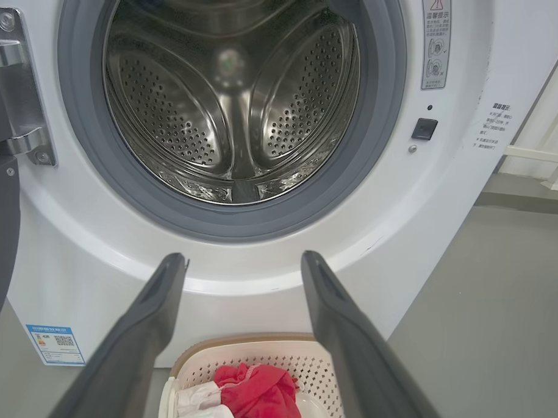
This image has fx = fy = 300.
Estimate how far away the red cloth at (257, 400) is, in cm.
42.7
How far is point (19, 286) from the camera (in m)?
0.39
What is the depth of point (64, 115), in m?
0.29
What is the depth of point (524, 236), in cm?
101.2
